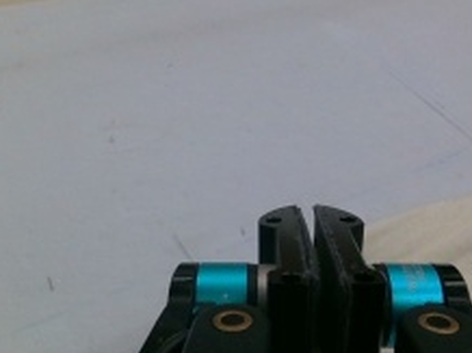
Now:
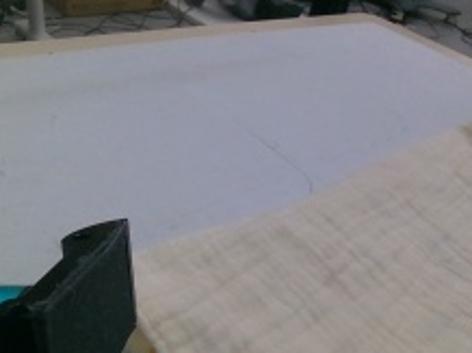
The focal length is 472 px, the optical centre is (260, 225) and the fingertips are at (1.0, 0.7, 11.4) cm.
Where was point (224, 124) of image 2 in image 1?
[372, 75]
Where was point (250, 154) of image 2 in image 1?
[408, 118]
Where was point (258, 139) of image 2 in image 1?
[418, 97]
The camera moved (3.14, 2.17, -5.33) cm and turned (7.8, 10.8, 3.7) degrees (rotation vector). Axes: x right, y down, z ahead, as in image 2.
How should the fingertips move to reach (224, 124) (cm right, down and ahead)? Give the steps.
Match in image 1: (372, 75)
Lens distortion: small
Without the rotation = (372, 75) rotated by (-7.8, -10.8, -3.7) degrees = (272, 142)
Parallax in x = 272 - 224 = 48 px
Pixels from centre = 272 - 260 = 12 px
Depth = (focal length · move right - pixels from centre · move ahead) / parallax = (472 · 3.14 - 12 · (-5.33)) / 48 = (1482.08 - (-63.96)) / 48 = 1546.04 / 48 = 32.2 cm
Right of the camera = (x - centre x) · depth / focal length = (224 - 260) · 32.2 / 472 = -2.5 cm
Down from the camera = (y - centre y) · depth / focal length = (124 - 225) · 32.2 / 472 = -6.9 cm
From the fingertips = (right, down, depth) - fingertips = (-2.5, -6.9, 32.2) - (1.0, 0.7, 11.4) = (-3.5, -7.6, 20.8) cm
If I closed now, would that point be between the fingertips? no
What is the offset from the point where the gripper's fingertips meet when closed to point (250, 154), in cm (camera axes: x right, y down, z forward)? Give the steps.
Match in image 1: (408, 118)
Lens distortion: small
Without the rotation = (408, 118) rotated by (-7.8, -10.8, -3.7) degrees = (308, 181)
Parallax in x = 308 - 250 = 58 px
Pixels from centre = 308 - 260 = 48 px
Depth = (focal length · move right - pixels from centre · move ahead) / parallax = (472 · 3.14 - 48 · (-5.33)) / 58 = (1482.08 - (-255.84)) / 58 = 1737.92 / 58 = 30.0 cm
Right of the camera = (x - centre x) · depth / focal length = (250 - 260) · 30.0 / 472 = -0.6 cm
Down from the camera = (y - centre y) · depth / focal length = (154 - 225) · 30.0 / 472 = -4.5 cm
From the fingertips = (right, down, depth) - fingertips = (-0.6, -4.5, 30.0) - (1.0, 0.7, 11.4) = (-1.6, -5.2, 18.6) cm
If I closed now, would that point be between the fingertips? no
